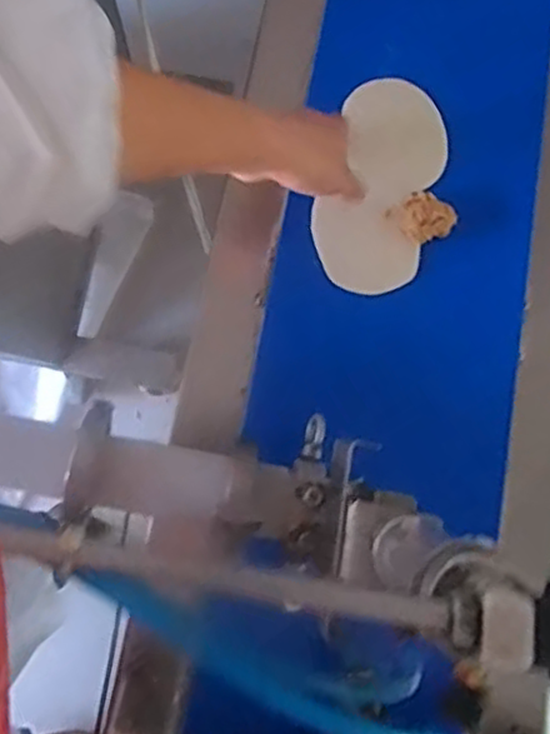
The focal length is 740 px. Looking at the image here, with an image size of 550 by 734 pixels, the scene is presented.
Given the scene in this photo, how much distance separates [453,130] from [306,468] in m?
0.305

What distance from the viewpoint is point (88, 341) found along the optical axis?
1.266m

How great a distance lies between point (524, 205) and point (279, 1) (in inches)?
10.55

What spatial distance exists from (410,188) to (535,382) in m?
0.179

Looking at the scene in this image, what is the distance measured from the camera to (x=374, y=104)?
588 mm

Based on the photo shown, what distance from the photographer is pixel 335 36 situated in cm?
60.3

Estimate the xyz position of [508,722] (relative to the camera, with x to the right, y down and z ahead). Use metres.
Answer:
(0.160, 0.235, 0.602)

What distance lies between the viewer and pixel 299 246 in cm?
59.4

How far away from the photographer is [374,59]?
0.609 m

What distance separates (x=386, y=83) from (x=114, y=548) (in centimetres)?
47.0

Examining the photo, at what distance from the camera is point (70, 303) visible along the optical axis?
1248mm

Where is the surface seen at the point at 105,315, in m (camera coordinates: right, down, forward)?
(-0.311, -0.105, 1.350)

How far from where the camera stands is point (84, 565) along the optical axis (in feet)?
0.874

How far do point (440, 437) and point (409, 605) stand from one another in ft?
1.029

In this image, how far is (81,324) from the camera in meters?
1.258

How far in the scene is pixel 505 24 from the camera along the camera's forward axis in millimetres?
610

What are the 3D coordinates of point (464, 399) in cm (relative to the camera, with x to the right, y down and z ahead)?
(13.9, 1.6, 57.9)
